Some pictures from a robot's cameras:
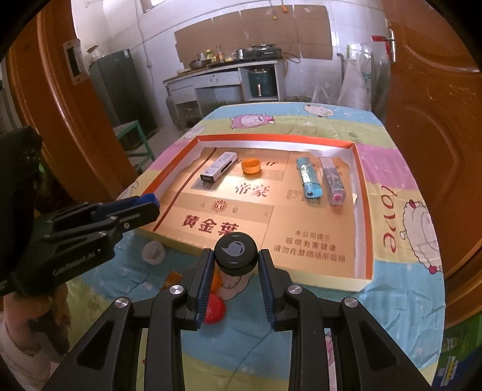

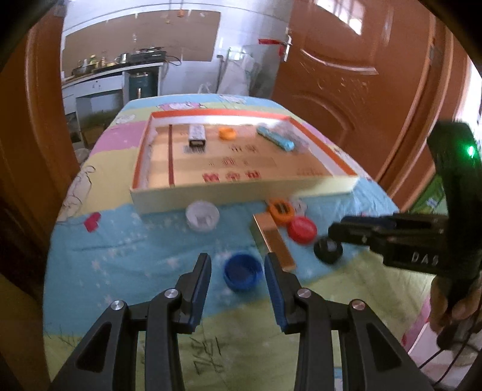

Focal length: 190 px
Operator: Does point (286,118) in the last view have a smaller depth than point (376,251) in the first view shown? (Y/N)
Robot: N
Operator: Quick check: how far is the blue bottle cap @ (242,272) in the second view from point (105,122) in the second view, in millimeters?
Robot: about 1952 millimetres
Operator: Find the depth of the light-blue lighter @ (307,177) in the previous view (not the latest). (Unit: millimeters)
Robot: about 235 millimetres
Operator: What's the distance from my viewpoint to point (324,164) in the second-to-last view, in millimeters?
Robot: about 239 millimetres
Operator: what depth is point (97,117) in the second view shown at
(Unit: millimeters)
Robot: about 1268 millimetres
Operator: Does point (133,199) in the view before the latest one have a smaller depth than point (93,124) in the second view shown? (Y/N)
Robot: Y
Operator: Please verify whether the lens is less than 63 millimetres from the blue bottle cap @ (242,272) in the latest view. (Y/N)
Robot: N
